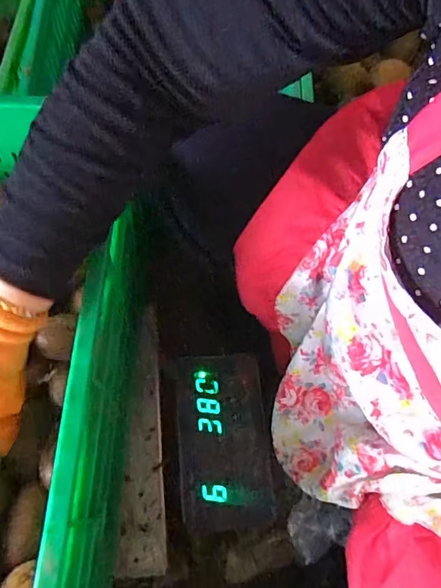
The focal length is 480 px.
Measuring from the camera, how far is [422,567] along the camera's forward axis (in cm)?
28.2

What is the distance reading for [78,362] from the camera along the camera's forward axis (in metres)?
0.318

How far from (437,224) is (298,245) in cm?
18.3

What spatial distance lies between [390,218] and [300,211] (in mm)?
140

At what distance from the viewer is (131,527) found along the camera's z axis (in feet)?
1.672

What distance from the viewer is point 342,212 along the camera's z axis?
1.361 feet

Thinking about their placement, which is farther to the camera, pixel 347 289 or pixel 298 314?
pixel 298 314

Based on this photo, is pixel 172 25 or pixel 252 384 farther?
pixel 252 384

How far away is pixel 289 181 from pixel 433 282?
171 mm

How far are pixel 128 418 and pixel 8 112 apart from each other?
1.138 ft

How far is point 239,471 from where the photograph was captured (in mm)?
574

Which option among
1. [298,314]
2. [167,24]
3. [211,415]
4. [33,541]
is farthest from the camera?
[211,415]

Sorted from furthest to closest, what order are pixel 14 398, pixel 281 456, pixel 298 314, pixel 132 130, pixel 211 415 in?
pixel 211 415
pixel 281 456
pixel 298 314
pixel 14 398
pixel 132 130

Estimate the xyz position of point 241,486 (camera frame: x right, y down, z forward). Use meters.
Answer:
(0.022, 0.223, 0.568)

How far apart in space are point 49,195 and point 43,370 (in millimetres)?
228

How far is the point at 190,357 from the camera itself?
0.604 meters

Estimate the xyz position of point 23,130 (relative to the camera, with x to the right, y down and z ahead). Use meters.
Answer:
(-0.186, -0.155, 0.428)

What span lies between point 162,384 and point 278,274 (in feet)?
0.753

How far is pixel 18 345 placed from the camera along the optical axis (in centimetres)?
31.1

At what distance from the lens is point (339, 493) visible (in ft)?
1.453

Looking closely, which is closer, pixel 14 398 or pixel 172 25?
pixel 172 25

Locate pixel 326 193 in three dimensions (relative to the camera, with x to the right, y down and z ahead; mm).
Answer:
(86, -84, 401)

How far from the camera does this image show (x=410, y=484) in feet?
1.186
